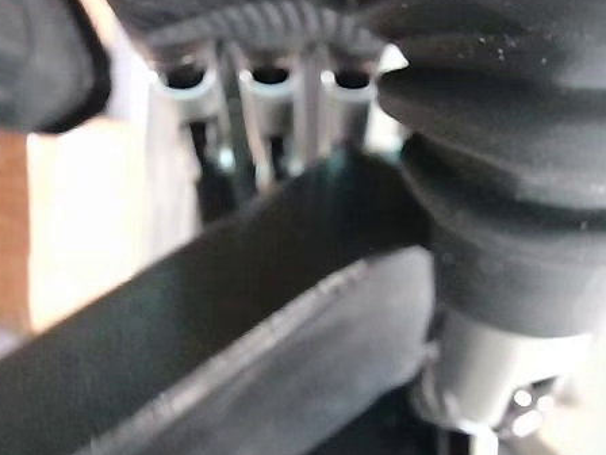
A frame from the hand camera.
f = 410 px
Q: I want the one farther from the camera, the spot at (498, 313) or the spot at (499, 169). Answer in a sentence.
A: The more distant is the spot at (498, 313).
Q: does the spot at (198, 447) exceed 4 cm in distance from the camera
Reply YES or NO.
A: YES.
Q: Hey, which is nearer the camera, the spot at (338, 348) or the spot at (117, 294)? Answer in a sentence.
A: The nearer one is the spot at (117, 294).
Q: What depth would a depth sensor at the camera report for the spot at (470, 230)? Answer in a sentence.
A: That's 6.8 cm.
